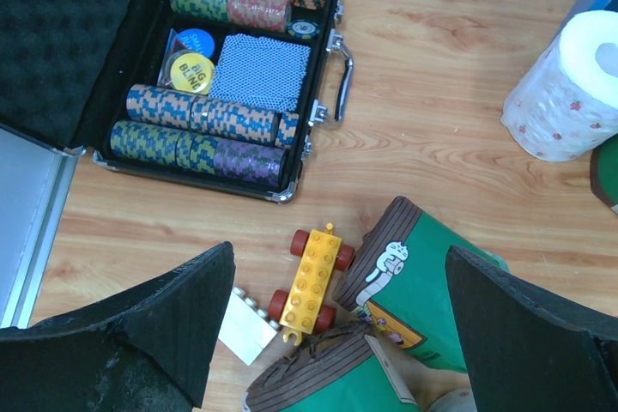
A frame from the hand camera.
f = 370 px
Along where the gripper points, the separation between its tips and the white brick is 5.0 cm.
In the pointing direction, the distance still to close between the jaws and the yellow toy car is 9.2 cm.
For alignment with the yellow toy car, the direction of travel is left.
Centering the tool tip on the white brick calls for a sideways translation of 8.7 cm to the left.
